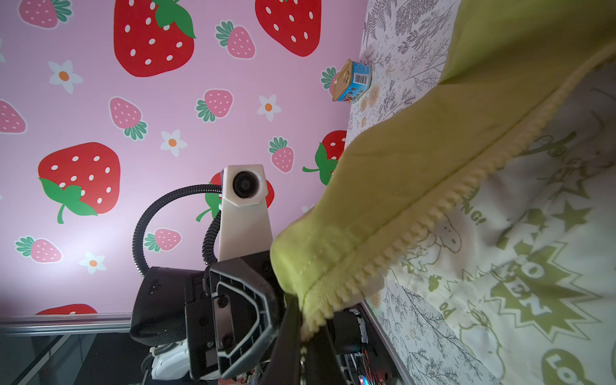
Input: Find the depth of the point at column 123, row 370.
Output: 63.2 centimeters.
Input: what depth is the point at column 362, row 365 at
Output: 36.9 centimeters.
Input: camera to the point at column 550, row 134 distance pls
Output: 14.6 centimeters.
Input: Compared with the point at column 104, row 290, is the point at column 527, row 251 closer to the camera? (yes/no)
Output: Yes.
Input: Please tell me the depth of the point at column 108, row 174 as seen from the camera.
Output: 54.5 centimeters.
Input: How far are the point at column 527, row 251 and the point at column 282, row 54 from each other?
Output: 58.7 centimeters.
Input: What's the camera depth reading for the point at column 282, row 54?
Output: 55.3 centimeters.
